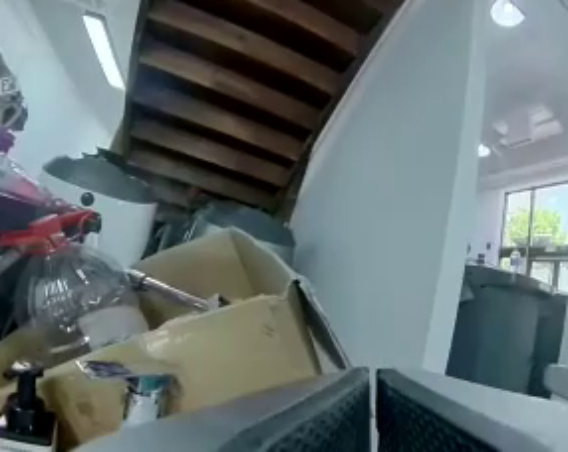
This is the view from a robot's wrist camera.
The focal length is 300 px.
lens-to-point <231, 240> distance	32.4 inches.
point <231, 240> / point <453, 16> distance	49.7 inches.
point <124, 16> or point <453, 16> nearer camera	Point <453, 16>.
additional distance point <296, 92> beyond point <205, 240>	38.3 inches.
